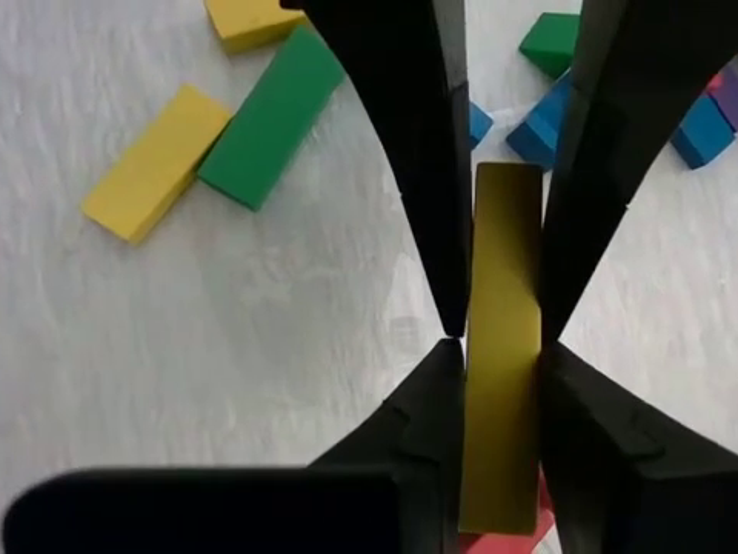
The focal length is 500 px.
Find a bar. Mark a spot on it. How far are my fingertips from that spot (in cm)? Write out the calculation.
Where the fingertips would meet: at (494, 362), depth ≈ 10.9 cm
Bar: at (508, 231), depth ≈ 10.7 cm
Forward = object depth - fingertip depth = 10.7 - 10.9 = -0.2 cm
Right of the fingertips ≈ 0.3 cm
Down from the fingertips ≈ -2.8 cm
Distance = sqrt(forward^2 + right^2 + down^2) = sqrt((-0.2)^2 + 0.3^2 + (-2.8)^2) = 2.8 cm
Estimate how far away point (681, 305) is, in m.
0.307
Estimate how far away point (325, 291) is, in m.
0.257
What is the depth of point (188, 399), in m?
0.240
